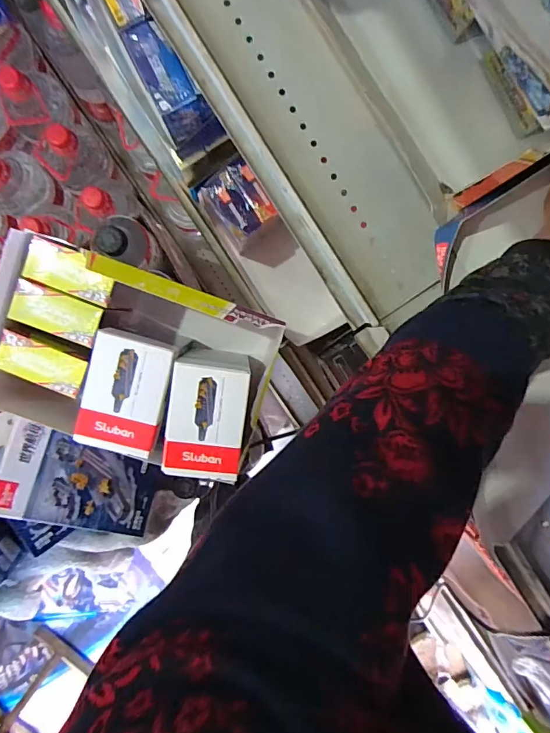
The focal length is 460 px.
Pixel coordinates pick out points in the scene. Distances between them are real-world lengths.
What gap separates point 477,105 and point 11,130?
2.669ft

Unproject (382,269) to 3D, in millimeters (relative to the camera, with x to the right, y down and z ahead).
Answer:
(87, -79, 372)

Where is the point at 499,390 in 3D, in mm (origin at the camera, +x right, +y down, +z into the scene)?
(119, 13, 246)

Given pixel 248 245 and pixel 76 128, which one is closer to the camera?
pixel 248 245

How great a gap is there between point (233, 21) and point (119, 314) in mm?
282

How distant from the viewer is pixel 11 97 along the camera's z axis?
27.45 inches

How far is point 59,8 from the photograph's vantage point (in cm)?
59.9

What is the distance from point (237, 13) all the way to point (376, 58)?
0.109m

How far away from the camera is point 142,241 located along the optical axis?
20.44 inches

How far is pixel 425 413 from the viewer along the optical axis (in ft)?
0.692

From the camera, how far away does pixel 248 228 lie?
0.529 m

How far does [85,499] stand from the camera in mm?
417

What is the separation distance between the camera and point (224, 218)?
0.526m

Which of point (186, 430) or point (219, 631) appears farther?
point (186, 430)

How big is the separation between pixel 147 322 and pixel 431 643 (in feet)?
3.972

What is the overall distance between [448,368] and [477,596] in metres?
0.621

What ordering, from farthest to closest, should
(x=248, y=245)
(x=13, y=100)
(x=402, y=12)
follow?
(x=13, y=100) > (x=248, y=245) > (x=402, y=12)

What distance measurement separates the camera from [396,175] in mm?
362

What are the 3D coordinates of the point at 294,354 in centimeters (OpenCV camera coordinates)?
(2.7, -1.8, 64.7)

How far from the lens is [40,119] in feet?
2.412

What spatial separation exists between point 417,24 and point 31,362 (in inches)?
15.74

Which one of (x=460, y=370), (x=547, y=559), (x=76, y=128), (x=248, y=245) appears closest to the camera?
(x=460, y=370)
